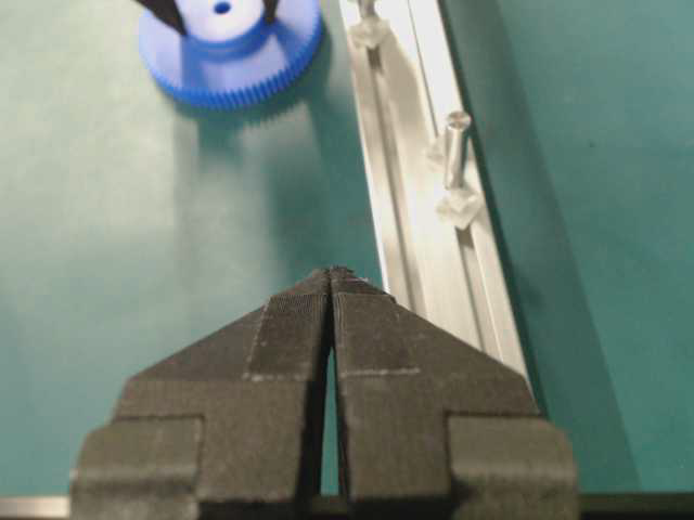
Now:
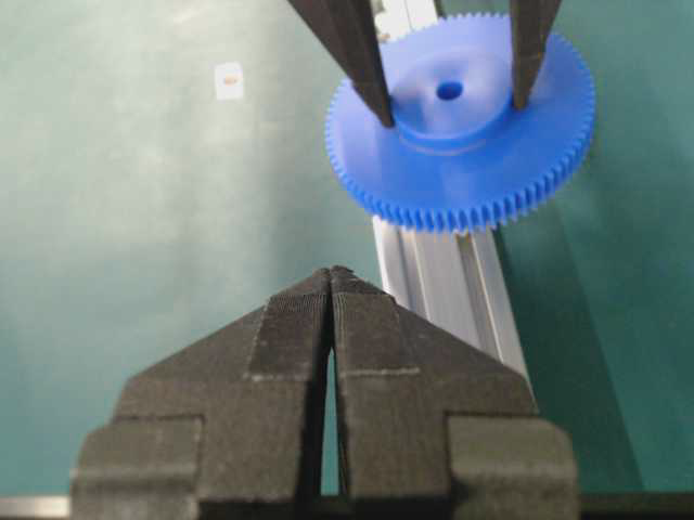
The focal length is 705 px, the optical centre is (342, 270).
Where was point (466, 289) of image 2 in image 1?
[467, 287]
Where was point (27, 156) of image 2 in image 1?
[23, 145]
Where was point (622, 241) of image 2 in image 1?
[622, 235]
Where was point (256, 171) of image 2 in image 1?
[255, 162]
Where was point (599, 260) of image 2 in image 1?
[598, 255]
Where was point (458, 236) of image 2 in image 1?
[459, 232]
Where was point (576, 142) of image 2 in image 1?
moved
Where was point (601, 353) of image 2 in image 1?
[599, 349]
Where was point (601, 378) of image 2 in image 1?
[599, 374]
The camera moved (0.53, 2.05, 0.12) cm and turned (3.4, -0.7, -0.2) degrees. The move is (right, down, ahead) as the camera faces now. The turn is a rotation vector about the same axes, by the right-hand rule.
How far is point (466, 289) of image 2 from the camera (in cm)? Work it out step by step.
Same point in image 1: (467, 287)
Lens distortion: small
Corrected for the turn = (467, 287) rotated by (-3.4, 0.7, 0.2) degrees = (476, 330)
Disparity in y = 330 - 289 = 41 px
Pixels from centre = 330 - 270 = 60 px
Depth = (focal length * move down - pixels from centre * move ahead) / disparity = (705 * 2.05 - 60 * 0.12) / 41 = (1445.25 - 7.2) / 41 = 1438.05 / 41 = 35.1 cm
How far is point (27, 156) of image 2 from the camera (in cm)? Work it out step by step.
Same point in image 1: (23, 145)
Lens distortion: small
Corrected for the turn = (23, 145) rotated by (-3.4, 0.7, 0.2) degrees = (36, 187)
Disparity in y = 187 - 156 = 31 px
Pixels from centre = 187 - 270 = -83 px
Depth = (focal length * move down - pixels from centre * move ahead) / disparity = (705 * 2.05 - (-83) * 0.12) / 31 = (1445.25 - (-9.96)) / 31 = 1455.21 / 31 = 46.9 cm
